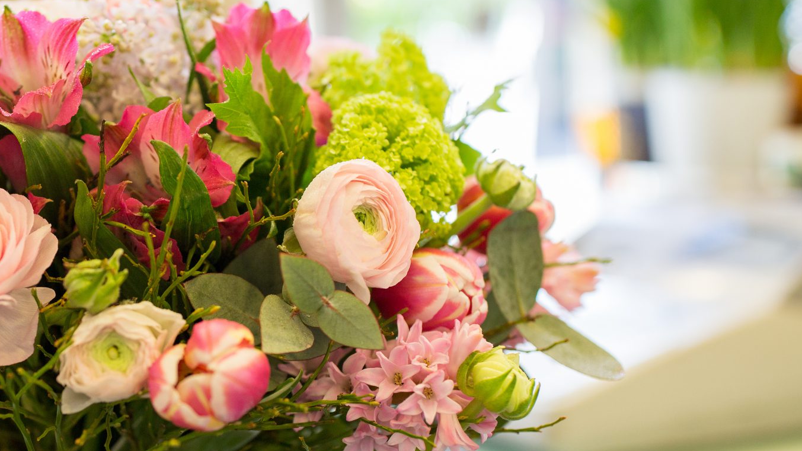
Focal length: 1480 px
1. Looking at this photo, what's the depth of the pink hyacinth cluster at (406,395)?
The pink hyacinth cluster at (406,395) sits about 66.7cm away.
